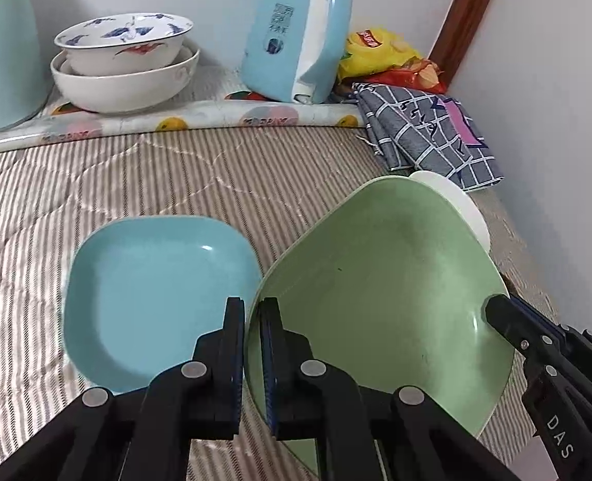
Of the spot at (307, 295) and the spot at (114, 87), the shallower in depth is the spot at (307, 295).
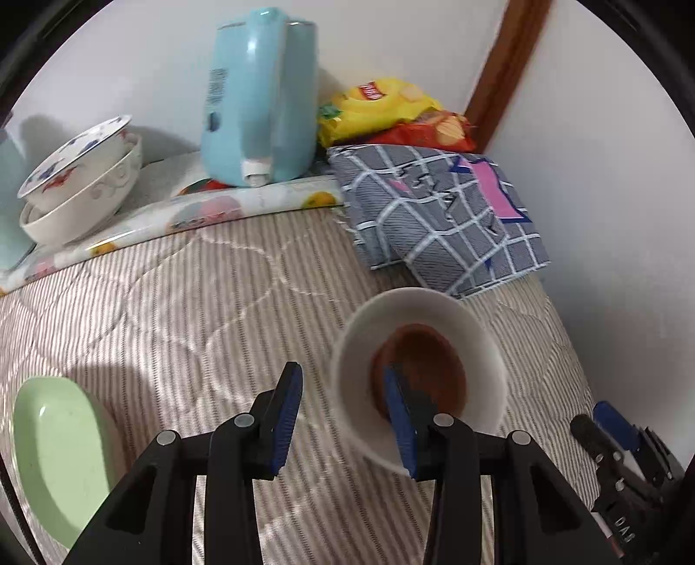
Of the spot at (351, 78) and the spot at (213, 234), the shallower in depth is the spot at (213, 234).
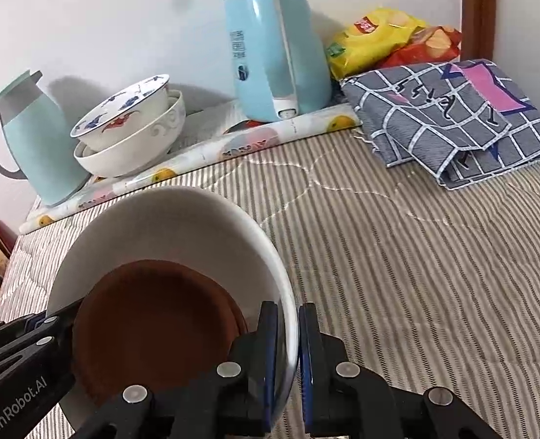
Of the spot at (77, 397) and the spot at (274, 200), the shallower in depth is the spot at (77, 397).
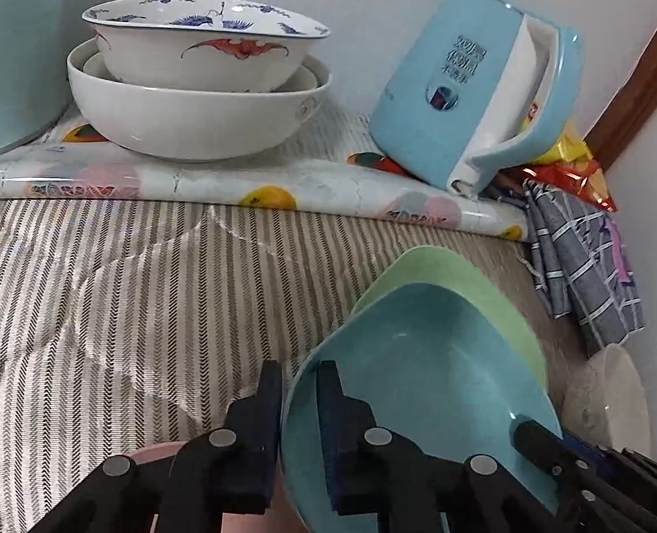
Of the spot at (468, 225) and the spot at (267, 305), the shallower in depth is the spot at (267, 305).
